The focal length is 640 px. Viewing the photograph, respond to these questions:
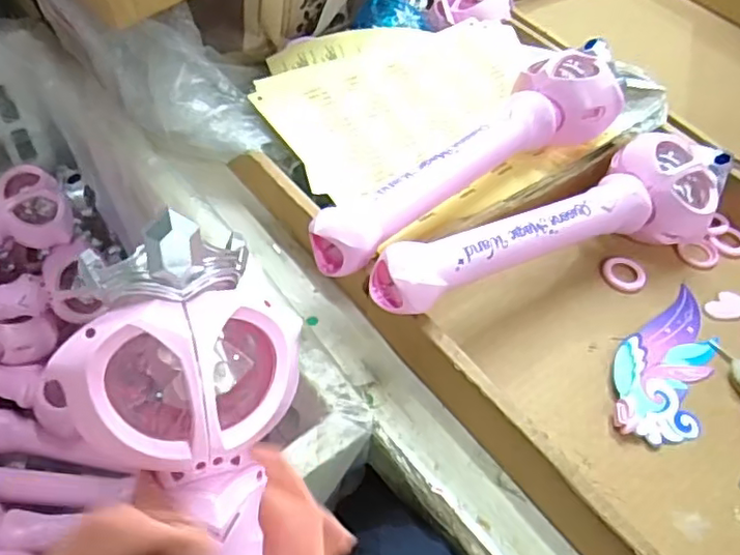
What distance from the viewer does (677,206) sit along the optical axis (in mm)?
536

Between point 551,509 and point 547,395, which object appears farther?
point 547,395

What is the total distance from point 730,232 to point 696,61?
301 millimetres

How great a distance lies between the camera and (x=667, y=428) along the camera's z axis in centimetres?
47.0

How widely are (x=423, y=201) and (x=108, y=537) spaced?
0.323m

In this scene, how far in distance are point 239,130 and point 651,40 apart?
577mm

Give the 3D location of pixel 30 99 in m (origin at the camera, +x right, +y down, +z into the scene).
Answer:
(-0.400, -0.209, 0.749)

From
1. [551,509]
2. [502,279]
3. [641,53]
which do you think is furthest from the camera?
[641,53]

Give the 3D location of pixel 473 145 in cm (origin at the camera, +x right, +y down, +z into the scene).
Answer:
(8.5, -10.9, 52.3)

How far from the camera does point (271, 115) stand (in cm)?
56.5

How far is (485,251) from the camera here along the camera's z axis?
1.499 ft

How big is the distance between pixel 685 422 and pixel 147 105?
1.686 ft

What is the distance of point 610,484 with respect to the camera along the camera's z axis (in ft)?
1.462

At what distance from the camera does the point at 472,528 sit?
1.373 ft

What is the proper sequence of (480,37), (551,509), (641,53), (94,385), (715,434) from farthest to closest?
(641,53) > (480,37) > (715,434) > (551,509) > (94,385)

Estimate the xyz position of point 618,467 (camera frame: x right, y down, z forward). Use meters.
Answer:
(0.177, 0.135, 0.452)

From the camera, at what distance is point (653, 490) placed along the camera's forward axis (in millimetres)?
446

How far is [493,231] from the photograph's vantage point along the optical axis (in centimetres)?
46.9

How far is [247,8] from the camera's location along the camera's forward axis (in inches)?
24.56

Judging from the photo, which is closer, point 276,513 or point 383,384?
point 276,513

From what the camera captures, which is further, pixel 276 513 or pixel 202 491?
pixel 276 513

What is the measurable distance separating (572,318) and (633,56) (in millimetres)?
464

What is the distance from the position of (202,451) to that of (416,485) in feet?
0.718
